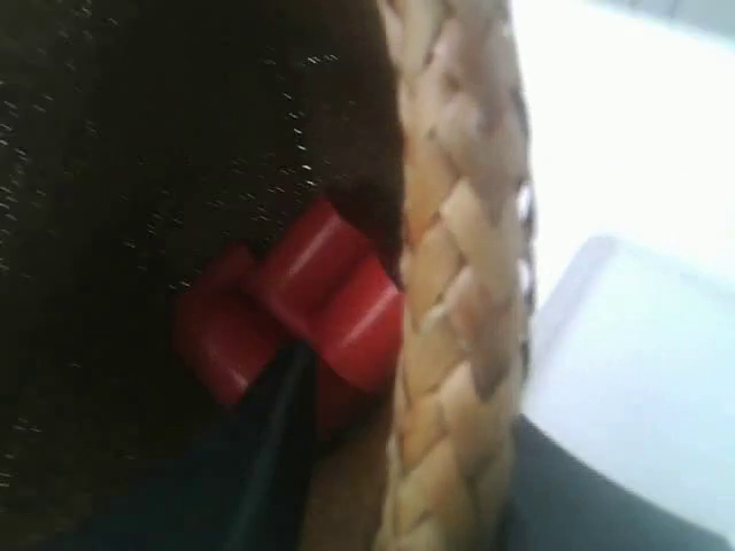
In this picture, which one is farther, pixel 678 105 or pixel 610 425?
pixel 678 105

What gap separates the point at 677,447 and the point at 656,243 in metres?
0.17

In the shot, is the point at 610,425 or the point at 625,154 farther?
the point at 625,154

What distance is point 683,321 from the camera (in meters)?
0.45

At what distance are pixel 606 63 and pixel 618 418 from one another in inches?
14.27

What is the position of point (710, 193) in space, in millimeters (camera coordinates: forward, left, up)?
(498, -300, 50)

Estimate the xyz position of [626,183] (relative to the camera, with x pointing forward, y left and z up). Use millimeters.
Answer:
(513, -234, 61)

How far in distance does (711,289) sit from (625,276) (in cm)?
6.4

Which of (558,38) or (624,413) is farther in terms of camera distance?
(558,38)

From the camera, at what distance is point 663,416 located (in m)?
0.41

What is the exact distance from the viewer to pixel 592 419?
417 millimetres

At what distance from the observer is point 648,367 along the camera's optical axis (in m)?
0.43

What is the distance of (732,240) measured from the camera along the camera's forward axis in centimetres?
47.5

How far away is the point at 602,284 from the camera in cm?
46.8

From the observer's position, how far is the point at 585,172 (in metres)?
0.52

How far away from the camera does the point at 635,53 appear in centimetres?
58.7

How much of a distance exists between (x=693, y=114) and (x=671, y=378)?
0.27 meters

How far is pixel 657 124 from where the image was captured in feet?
1.77

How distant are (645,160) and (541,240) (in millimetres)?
130

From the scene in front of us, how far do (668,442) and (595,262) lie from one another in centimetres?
14.8

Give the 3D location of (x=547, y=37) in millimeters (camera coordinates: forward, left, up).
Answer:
(613, -195, 229)
